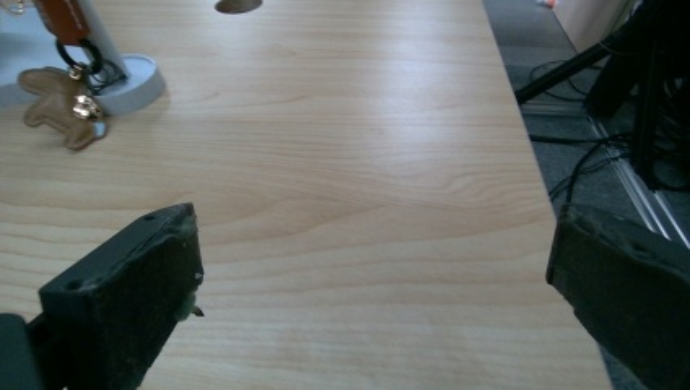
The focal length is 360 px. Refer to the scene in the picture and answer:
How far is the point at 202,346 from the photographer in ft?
0.47

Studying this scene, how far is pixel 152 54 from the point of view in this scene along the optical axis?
305 millimetres

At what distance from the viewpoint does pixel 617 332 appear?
6.8 centimetres

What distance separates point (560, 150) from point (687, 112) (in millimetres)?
327

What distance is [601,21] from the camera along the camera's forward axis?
1414mm

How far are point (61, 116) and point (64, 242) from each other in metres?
0.10

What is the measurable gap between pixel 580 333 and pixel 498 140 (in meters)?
0.12

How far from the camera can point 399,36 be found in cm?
31.4

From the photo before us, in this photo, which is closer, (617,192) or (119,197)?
(119,197)

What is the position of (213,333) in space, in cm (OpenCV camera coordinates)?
(-5.5, 5.9, 14.8)

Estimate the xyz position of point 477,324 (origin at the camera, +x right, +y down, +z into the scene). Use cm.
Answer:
(5.6, 5.5, 14.8)

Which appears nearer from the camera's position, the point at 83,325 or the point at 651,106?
the point at 83,325

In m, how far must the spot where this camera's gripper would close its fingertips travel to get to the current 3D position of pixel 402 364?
0.07

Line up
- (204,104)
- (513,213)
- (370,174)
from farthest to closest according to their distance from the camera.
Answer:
(204,104) > (370,174) > (513,213)

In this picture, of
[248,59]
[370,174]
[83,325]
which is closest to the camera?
[83,325]

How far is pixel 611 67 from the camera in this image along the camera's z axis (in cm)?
114.8

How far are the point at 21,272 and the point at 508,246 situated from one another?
9.28 inches

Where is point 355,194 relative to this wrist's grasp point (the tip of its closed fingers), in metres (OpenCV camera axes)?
(-0.003, -0.007, 0.083)

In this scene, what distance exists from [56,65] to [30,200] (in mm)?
130

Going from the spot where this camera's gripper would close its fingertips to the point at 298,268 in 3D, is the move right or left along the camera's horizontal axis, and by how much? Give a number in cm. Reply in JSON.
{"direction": "left", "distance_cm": 3.0}

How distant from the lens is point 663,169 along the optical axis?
1068mm

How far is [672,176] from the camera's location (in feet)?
3.44

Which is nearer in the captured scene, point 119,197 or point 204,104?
point 119,197

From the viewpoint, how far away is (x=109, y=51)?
237mm

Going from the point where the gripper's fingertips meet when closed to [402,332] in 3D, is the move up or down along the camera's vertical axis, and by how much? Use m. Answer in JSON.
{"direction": "down", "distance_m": 0.051}

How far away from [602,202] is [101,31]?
119.2cm

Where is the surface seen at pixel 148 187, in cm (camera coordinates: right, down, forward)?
(-11.3, -0.4, 20.3)
